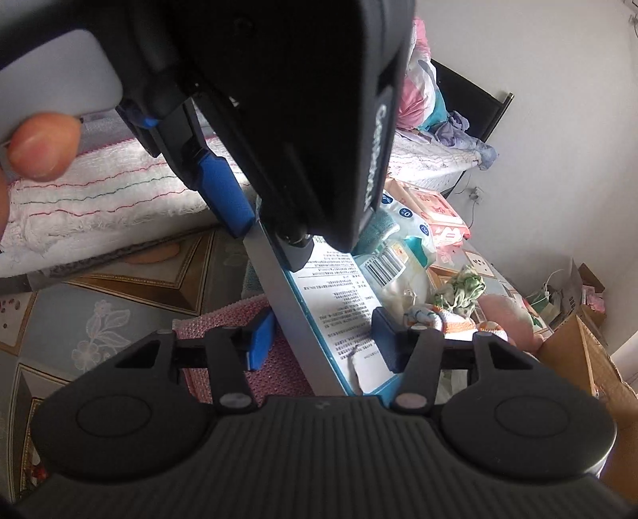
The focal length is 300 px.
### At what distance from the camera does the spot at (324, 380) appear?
0.12 metres

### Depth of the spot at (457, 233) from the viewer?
0.47 metres

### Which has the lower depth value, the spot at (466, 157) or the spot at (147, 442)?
the spot at (147, 442)

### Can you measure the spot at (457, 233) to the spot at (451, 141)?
0.96 metres

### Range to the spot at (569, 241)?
1.44 metres

